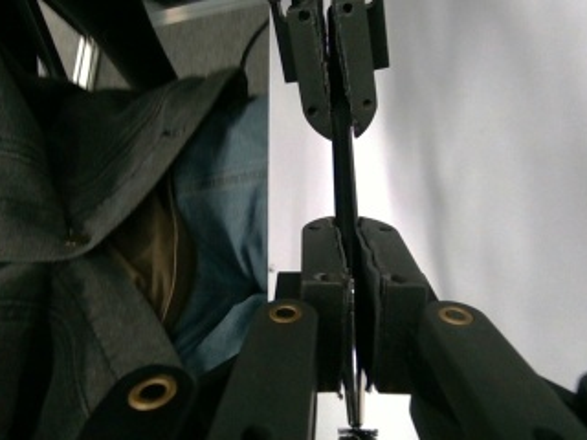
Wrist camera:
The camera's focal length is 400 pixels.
### In this picture, how far from the camera is the dark brush at [343, 173]? Reply in plain English.
It's roughly 10.2 cm from the lens.

### From this vantage point, how far off is the surface at [200, 175]? Reply in plain English.
It's 31.8 cm away.

### Given 10 cm, is the surface at [66, 389] nearer the camera than that?
no

### Estimate how far from the lens the surface at [70, 301] is. Reply in plain English.
25.3 cm or so.

### What's the depth of the surface at [197, 316] in this frame? Reply in plain English.
The surface at [197, 316] sits about 30.3 cm away.

### Give me the range from the camera to the surface at [222, 74]. Reply in plain English.
I'd estimate 32.6 cm.

### For this image, determine the depth of the surface at [428, 248]. Reply in plain English.
It's about 17.0 cm away.

